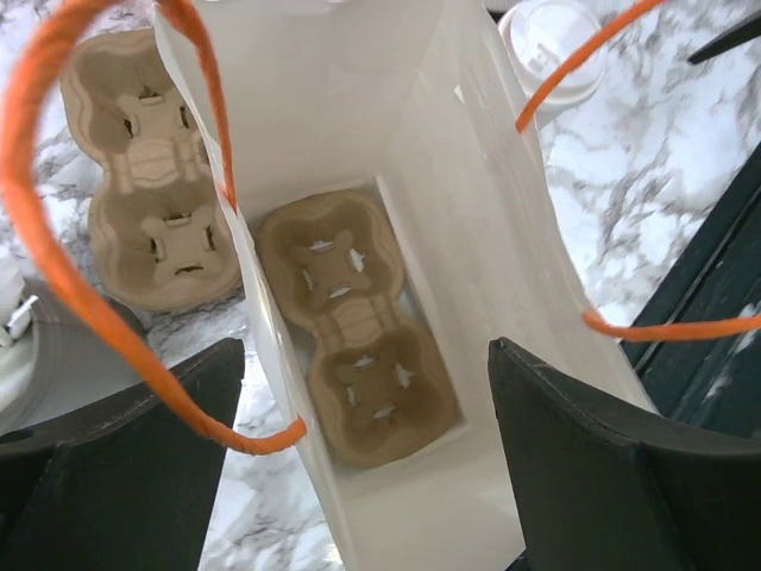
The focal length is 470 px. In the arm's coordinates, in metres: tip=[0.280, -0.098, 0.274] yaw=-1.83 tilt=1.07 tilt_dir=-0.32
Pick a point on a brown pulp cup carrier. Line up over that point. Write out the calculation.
Brown pulp cup carrier: at (382, 391)
Spot straight below the gripper: (343, 369)
Gap right in the picture ≈ 0.034 m
Gap up in the picture ≈ -0.018 m
Picture right, in the arm's axes = (cos(yaw), sin(yaw)) = (cos(-1.83), sin(-1.83)) = (-0.256, -0.967)
Picture up, in the arm's axes = (-sin(yaw), cos(yaw)) = (0.967, -0.256)
Move = gap right × picture right + gap up × picture up = 0.034 × (-0.256, -0.967) + (-0.018) × (0.967, -0.256) = (-0.026, -0.028) m
New position = tip + move = (0.280, -0.098) + (-0.026, -0.028) = (0.254, -0.126) m
Distance to move = √((-0.026)² + (-0.028)²) = 0.038 m
Lined up before moving (within 0.02 m)? 0.038 ≥ 0.02, so no
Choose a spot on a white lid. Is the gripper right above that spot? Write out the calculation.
White lid: at (545, 30)
Spot straight below the gripper: (343, 369)
Gap right in the picture ≈ 0.142 m
Gap up in the picture ≈ 0.246 m
Picture right, in the arm's axes = (cos(yaw), sin(yaw)) = (cos(-1.83), sin(-1.83)) = (-0.256, -0.967)
Picture up, in the arm's axes = (-sin(yaw), cos(yaw)) = (0.967, -0.256)
Move = gap right × picture right + gap up × picture up = 0.142 × (-0.256, -0.967) + 0.246 × (0.967, -0.256) = (0.202, -0.200) m
New position = tip + move = (0.280, -0.098) + (0.202, -0.200) = (0.482, -0.298) m
Distance to move = √(0.202² + (-0.200)²) = 0.284 m
Lined up (within 0.02 m)? 0.284 ≥ 0.02, so no
